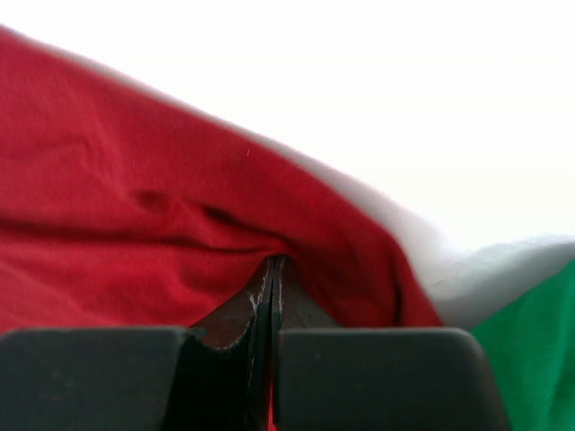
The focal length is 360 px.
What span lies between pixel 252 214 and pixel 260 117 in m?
0.039

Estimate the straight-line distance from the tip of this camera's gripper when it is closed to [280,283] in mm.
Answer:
40

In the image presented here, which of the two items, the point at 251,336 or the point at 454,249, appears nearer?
the point at 251,336

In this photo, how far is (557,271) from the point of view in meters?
0.121

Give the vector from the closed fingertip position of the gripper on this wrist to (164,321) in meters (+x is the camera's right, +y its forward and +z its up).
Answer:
(-0.053, 0.017, -0.029)

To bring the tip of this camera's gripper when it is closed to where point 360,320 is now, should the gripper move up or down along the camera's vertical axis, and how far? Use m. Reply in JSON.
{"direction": "down", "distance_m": 0.022}

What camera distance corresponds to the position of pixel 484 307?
0.137 m

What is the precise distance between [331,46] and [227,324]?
0.326 feet

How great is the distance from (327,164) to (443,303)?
0.073 m

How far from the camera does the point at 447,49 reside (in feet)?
0.367

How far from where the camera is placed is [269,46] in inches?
5.17

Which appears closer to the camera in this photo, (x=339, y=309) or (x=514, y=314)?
(x=514, y=314)

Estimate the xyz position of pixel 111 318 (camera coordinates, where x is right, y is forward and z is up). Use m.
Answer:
(-0.088, 0.174, -0.050)

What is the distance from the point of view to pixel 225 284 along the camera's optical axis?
0.507 feet

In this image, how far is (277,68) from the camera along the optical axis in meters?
0.134

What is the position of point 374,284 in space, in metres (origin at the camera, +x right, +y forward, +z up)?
(0.033, 0.139, -0.026)

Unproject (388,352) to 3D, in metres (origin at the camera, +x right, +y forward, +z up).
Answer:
(0.009, 0.032, -0.012)

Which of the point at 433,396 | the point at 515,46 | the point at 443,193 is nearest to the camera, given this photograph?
the point at 433,396

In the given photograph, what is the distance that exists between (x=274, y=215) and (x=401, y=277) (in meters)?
0.055

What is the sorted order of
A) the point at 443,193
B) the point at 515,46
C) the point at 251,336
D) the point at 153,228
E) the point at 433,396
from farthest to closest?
the point at 153,228 > the point at 443,193 > the point at 515,46 > the point at 251,336 > the point at 433,396

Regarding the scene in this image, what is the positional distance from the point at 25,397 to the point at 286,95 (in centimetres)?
12.5

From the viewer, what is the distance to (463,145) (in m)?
0.120

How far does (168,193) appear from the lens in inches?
5.91

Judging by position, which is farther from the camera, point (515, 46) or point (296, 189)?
point (296, 189)

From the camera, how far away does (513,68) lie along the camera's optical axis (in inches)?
4.23

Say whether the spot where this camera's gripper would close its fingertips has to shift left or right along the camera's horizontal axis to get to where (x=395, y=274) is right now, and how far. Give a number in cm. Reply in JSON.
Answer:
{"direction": "right", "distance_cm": 4.6}

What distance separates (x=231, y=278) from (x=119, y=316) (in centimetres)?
6.6
